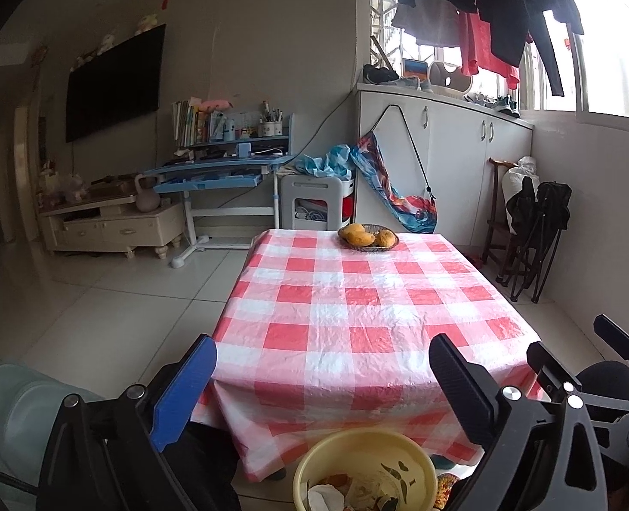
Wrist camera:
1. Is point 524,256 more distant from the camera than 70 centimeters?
yes
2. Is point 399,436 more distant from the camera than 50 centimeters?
no
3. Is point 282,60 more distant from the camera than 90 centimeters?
yes
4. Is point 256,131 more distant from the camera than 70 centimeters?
yes
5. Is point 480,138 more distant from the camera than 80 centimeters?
yes
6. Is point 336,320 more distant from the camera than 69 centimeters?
no
